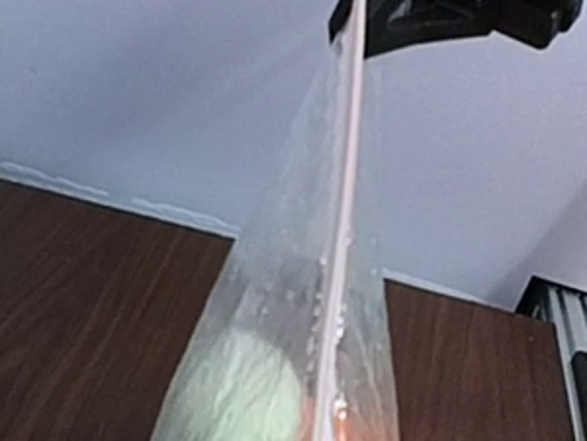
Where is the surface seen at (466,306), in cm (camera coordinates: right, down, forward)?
(17.7, 8.7, 65.3)

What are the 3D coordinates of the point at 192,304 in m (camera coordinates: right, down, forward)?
(-0.090, 0.074, 0.578)

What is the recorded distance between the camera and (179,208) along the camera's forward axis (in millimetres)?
746

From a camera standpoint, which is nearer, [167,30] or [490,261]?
[167,30]

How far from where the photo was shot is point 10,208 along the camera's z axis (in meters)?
0.65

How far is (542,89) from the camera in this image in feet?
1.99

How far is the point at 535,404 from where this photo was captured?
0.54m

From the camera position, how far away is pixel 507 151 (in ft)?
2.12

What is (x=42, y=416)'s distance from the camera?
1.441 ft

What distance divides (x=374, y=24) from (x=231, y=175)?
51.6cm

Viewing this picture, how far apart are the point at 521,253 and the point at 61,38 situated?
555 millimetres

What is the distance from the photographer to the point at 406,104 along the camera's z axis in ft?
2.11

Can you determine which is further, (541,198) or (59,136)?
(59,136)

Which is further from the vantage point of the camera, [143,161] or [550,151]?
[143,161]

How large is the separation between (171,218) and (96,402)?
31.3cm

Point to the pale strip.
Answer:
(343, 257)

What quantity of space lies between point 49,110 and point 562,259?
0.60 metres

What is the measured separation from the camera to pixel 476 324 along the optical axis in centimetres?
62.8
